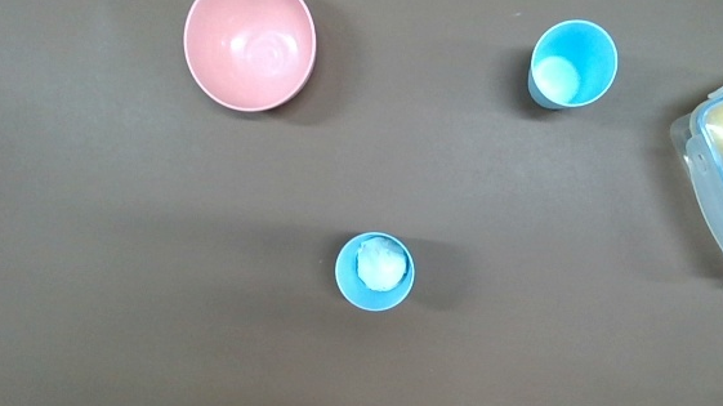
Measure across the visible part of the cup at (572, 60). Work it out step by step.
Actual size ≈ 8.7 cm
Opposite edges: (572, 19), (572, 106)
Size in pixels = 106 − 19 = 87 px
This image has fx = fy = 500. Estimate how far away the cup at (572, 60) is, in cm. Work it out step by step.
Distance = focal length × actual size / size in pixels = 500 × 8.7 / 87 = 50.0 cm
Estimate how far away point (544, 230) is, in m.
0.550
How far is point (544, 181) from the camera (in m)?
0.544
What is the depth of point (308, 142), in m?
0.556
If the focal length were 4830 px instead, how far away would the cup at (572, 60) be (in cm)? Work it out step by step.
Distance = focal length × actual size / size in pixels = 4830 × 8.7 / 87 = 483.0 cm
